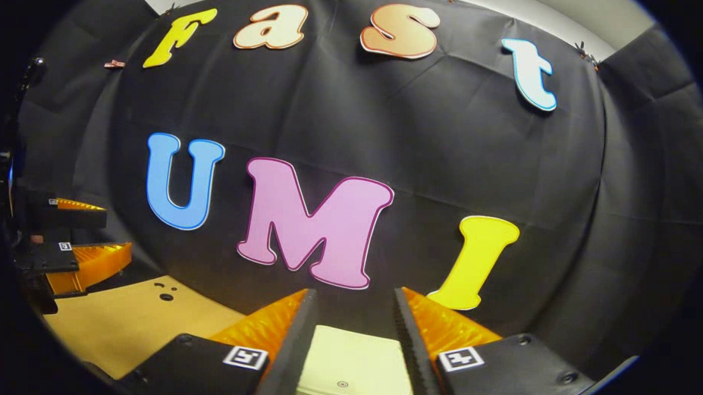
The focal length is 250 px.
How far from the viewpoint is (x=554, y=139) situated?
44.9cm

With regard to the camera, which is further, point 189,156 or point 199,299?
point 199,299

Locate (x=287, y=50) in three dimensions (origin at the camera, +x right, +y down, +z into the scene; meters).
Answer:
(-0.174, -0.439, 0.524)

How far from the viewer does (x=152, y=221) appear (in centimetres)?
63.4

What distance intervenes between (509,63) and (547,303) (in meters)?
0.796

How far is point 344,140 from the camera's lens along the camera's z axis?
52.1 cm

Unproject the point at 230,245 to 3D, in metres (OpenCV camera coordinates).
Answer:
(-0.326, 0.149, 0.597)

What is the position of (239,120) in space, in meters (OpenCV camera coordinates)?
(-0.289, -0.221, 0.553)

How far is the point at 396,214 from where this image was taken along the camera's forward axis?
0.519m

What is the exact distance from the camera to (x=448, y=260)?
0.513 meters

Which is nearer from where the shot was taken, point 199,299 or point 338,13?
point 338,13

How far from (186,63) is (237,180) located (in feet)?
1.622

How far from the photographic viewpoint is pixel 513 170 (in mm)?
474

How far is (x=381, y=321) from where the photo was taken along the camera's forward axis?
1.893ft

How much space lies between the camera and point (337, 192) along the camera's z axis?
53.0 centimetres

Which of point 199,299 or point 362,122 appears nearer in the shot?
point 362,122

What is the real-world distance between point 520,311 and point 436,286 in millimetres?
318

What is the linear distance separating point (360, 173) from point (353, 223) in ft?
0.405

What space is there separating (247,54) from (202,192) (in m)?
0.458

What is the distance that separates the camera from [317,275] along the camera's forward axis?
56.4cm

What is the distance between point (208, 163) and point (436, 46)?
673mm
